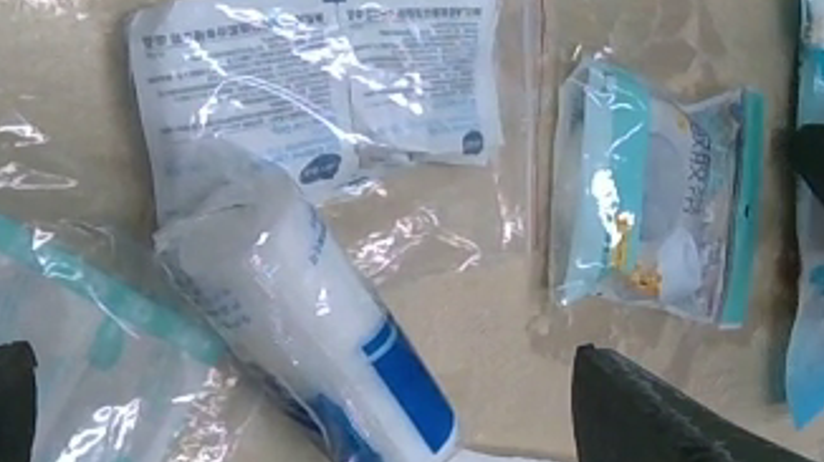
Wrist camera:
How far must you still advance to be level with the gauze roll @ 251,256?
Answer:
Estimated 0.04 metres.
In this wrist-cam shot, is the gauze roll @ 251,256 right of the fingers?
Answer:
Nope.
